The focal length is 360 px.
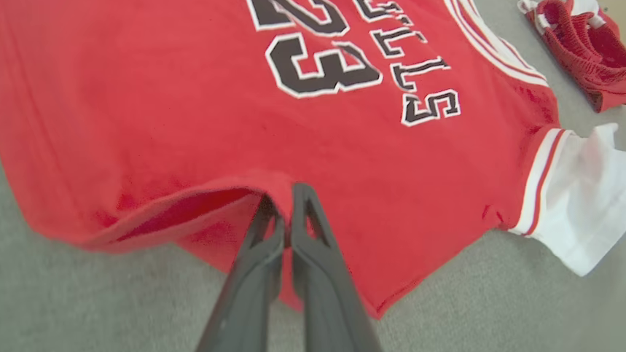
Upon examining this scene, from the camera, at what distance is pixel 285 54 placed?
20.7cm

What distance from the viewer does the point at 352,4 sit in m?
0.260

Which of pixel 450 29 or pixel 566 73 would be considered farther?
pixel 566 73

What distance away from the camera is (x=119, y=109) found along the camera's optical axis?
146 millimetres

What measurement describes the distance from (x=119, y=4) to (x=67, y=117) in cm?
6.7

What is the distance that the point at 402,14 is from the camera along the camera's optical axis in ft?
0.940

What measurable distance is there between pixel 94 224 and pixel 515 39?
42.5cm

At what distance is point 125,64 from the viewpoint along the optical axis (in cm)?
15.4

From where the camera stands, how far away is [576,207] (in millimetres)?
255

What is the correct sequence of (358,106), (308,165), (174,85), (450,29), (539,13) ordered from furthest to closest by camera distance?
1. (539,13)
2. (450,29)
3. (358,106)
4. (308,165)
5. (174,85)

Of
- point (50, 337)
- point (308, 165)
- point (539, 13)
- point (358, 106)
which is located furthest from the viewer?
point (539, 13)

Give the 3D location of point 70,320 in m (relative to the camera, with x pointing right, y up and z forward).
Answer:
(-0.090, -0.054, 0.124)

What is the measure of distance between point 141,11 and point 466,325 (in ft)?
0.828

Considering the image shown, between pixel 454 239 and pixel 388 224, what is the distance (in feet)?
0.166

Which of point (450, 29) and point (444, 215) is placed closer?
point (444, 215)

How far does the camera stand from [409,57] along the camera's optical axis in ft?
0.869

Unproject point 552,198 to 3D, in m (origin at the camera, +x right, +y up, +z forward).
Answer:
(0.165, -0.015, 0.258)

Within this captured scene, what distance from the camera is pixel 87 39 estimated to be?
149 millimetres

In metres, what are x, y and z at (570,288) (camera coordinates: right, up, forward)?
(0.200, -0.087, 0.291)

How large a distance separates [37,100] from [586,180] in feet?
1.085

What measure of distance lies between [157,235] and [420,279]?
144 mm

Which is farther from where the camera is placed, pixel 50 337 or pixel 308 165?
pixel 308 165

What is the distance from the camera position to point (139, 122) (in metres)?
0.149
